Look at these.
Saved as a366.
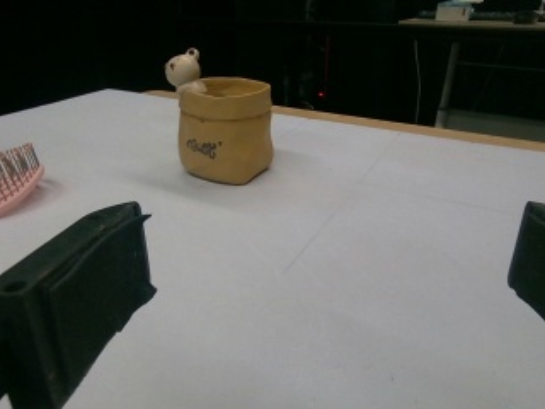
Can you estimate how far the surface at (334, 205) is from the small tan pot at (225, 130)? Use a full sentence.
The 3D distance between the small tan pot at (225, 130) and the surface at (334, 205) comes to 106 mm.
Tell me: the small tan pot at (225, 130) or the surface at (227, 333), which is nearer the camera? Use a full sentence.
Of the small tan pot at (225, 130) and the surface at (227, 333), the camera is closer to the surface at (227, 333).
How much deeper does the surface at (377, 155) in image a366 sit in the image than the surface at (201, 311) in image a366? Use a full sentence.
The additional distance from the camera to the surface at (377, 155) in image a366, beyond the surface at (201, 311) in image a366, is 174 mm.
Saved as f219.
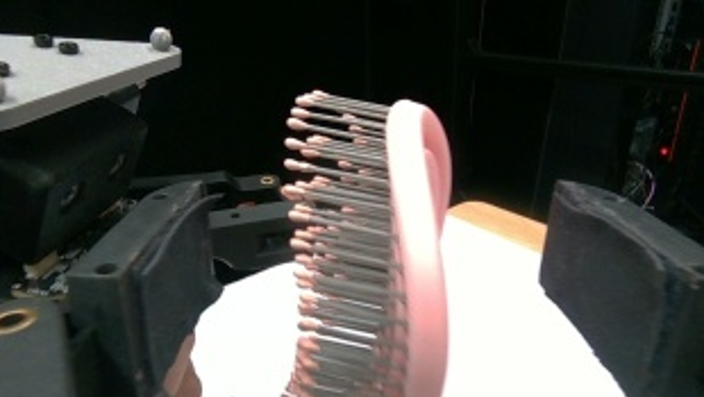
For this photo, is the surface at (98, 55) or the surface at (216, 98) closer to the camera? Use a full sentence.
Of the surface at (216, 98) and the surface at (98, 55), the one nearer the lens is the surface at (98, 55).
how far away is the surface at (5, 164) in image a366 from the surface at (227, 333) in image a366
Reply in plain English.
Straight-line distance, the surface at (227, 333) in image a366 to the surface at (5, 164) in image a366: 262 mm.
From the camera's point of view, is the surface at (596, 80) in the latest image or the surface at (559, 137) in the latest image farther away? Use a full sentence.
Of the surface at (559, 137) in the latest image and the surface at (596, 80) in the latest image, the one farther from the camera is the surface at (559, 137) in the latest image.
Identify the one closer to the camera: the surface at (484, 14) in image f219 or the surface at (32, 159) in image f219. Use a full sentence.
Checking the surface at (484, 14) in image f219 against the surface at (32, 159) in image f219, the one with less depth is the surface at (32, 159) in image f219.
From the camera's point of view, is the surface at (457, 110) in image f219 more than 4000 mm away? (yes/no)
no
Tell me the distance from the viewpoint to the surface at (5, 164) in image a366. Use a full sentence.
The distance from the camera to the surface at (5, 164) in image a366 is 323 mm.
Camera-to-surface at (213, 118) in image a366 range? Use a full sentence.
The image puts the surface at (213, 118) in image a366 at a depth of 297 mm.
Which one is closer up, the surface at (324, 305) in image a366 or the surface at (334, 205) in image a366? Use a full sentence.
Between the surface at (324, 305) in image a366 and the surface at (334, 205) in image a366, the one more in the foreground is the surface at (324, 305) in image a366.
